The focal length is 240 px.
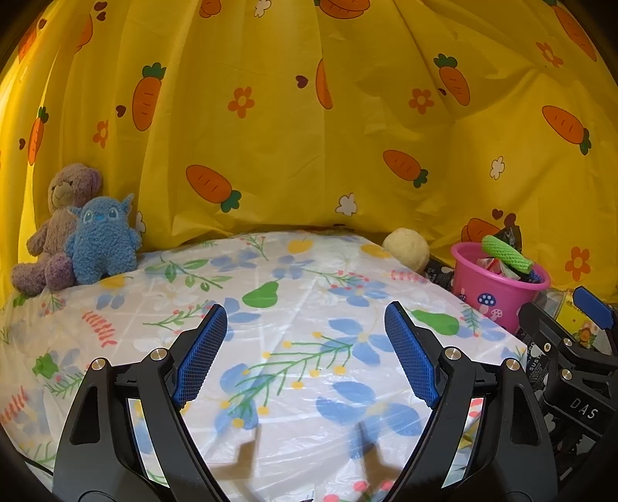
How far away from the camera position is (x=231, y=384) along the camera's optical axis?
0.699ft

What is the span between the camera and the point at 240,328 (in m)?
0.305

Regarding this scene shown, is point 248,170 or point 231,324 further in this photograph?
point 248,170

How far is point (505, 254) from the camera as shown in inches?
12.37

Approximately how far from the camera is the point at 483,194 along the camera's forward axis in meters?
0.528

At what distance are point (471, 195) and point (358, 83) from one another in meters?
0.474

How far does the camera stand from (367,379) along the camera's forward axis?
0.226 m

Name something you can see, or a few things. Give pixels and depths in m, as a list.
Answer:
- yellow curtain (309, 135): 0.483 m

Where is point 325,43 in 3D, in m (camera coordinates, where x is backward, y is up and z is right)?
(-0.470, 0.560, 0.055)

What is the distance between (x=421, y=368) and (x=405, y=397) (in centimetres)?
18.1

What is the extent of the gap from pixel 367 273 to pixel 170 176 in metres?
0.473

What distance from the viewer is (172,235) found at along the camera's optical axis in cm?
48.3

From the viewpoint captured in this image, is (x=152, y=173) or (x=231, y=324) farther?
(x=152, y=173)

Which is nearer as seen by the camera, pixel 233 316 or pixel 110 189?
pixel 233 316

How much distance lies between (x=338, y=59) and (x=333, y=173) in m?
0.355

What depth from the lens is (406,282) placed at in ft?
1.416

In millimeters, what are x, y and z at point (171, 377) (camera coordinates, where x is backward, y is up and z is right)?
(-63, -46, -47)

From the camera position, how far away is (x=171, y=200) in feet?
1.533
